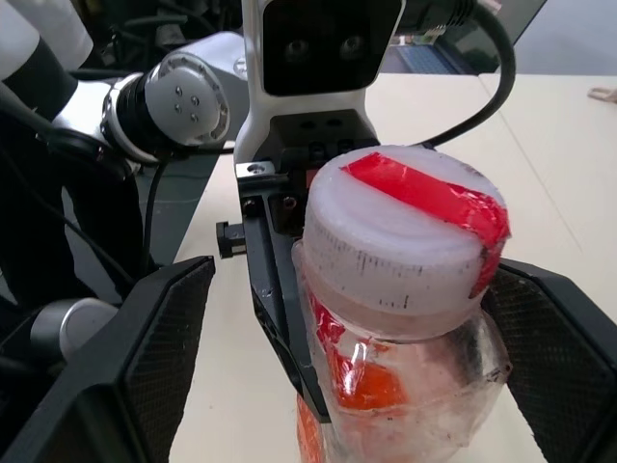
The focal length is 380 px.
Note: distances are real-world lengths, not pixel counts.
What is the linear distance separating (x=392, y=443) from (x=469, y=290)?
0.135 ft

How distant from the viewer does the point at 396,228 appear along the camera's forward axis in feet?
0.23

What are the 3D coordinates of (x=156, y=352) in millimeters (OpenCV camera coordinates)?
(-26, 22, 66)

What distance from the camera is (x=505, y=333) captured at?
0.08 m

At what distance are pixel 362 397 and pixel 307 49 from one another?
0.323 feet

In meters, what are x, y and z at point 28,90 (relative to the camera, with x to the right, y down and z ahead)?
(-0.188, -0.096, 0.257)

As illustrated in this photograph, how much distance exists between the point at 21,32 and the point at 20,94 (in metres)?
0.04

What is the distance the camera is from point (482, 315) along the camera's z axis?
8.6cm

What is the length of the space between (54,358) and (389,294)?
1.308 feet

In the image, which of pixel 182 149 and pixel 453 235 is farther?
pixel 182 149

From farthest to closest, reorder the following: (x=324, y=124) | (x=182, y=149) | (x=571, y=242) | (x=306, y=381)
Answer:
(x=571, y=242)
(x=182, y=149)
(x=324, y=124)
(x=306, y=381)

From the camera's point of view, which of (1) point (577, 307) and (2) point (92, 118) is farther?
(2) point (92, 118)

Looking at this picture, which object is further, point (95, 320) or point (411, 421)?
point (95, 320)

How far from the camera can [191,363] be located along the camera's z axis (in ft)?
0.26

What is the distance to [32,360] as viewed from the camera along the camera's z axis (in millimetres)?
353

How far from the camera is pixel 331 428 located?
92 millimetres

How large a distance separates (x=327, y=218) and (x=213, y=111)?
0.18 metres

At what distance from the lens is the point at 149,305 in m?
0.07

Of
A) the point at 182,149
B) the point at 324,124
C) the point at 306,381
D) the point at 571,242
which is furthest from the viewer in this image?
the point at 571,242

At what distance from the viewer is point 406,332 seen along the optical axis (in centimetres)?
7.5

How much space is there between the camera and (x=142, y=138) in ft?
0.87

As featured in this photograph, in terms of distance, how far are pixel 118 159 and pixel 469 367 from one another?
0.917ft

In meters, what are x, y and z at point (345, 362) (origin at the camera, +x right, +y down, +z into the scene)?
(0.009, 0.028, 0.080)
